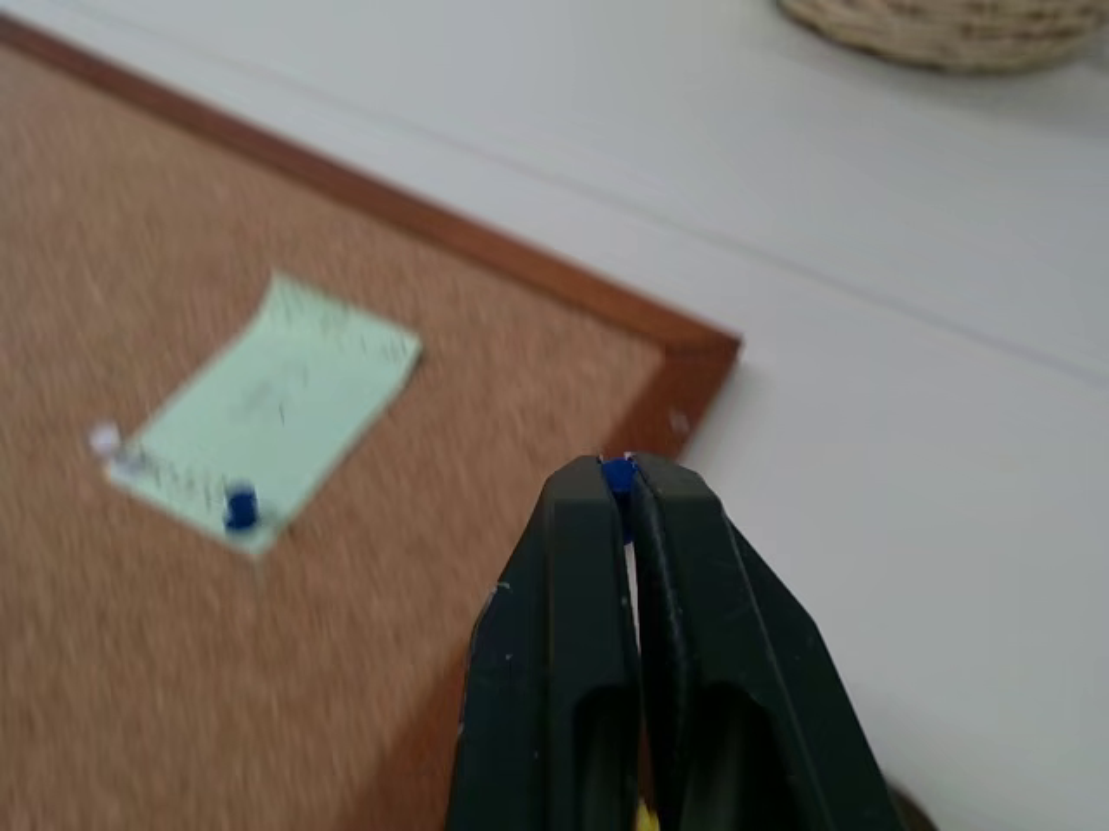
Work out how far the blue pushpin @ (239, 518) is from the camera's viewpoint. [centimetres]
16.4 centimetres
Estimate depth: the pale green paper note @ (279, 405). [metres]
0.187 metres
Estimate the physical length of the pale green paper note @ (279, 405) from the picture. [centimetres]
7.8 centimetres
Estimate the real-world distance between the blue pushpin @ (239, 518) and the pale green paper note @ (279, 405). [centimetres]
3.6 centimetres
